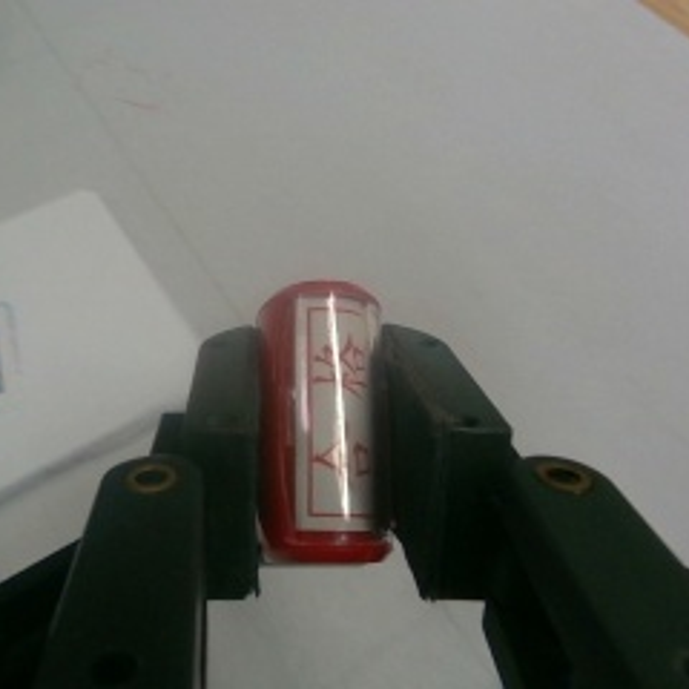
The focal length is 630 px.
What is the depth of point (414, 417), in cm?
8.3
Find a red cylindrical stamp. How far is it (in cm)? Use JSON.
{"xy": [320, 521], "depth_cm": 8.9}
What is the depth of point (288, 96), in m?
0.299
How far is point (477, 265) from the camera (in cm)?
25.4
